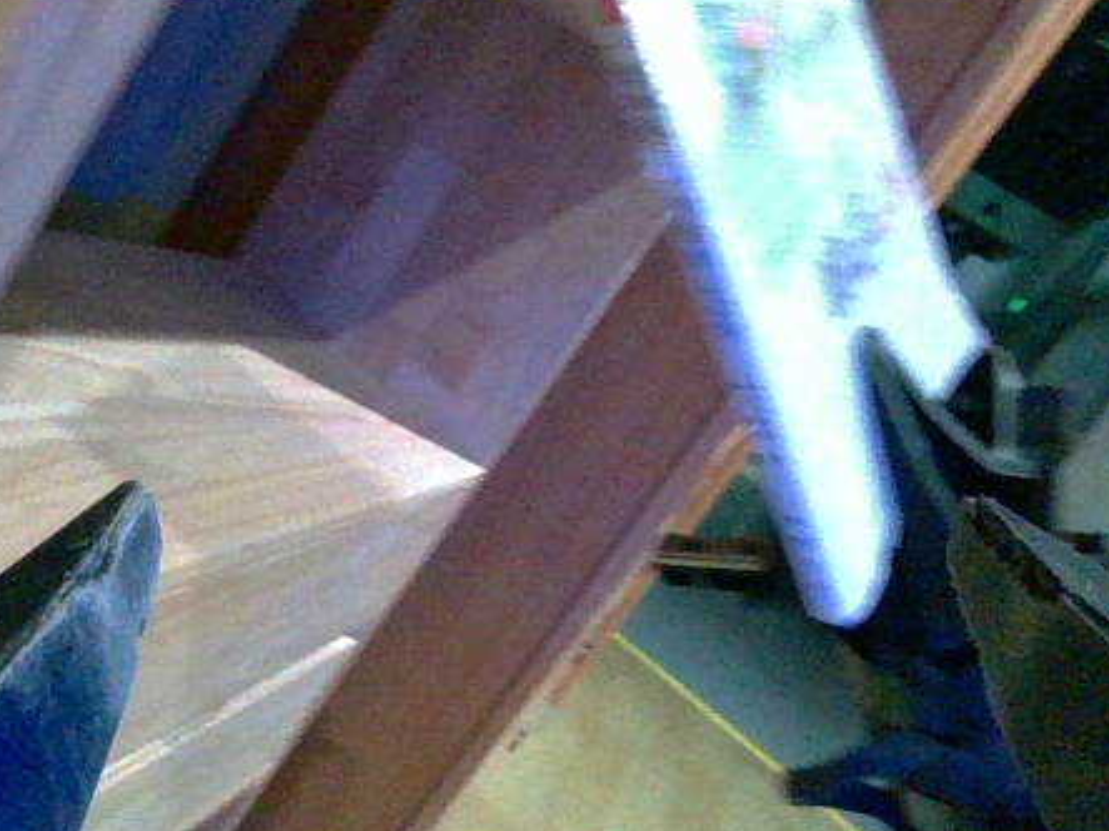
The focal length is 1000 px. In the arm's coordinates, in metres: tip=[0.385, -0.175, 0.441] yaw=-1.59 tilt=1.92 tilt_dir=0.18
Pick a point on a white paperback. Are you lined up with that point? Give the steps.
White paperback: pixel (764, 128)
Going straight down, the gripper lands: below the picture
Gap right in the picture ~ 0.040 m
Gap up in the picture ~ 0.174 m
Picture right, in the arm's axes = (cos(yaw), sin(yaw)) = (cos(-1.59), sin(-1.59)) = (-0.019, -1.000)
Picture up, in the arm's axes = (-sin(yaw), cos(yaw)) = (1.000, -0.019)
Move = gap right * picture right + gap up * picture up = 0.040 * (-0.019, -1.000) + 0.174 * (1.000, -0.019) = (0.173, -0.043) m
Target = tip + move = (0.385, -0.175) + (0.173, -0.043) = (0.558, -0.218) m
Length of the move = sqrt(0.173**2 + (-0.043)**2) = 0.178 m
Lined up (within 0.02 m)? 0.178 >= 0.02, so no
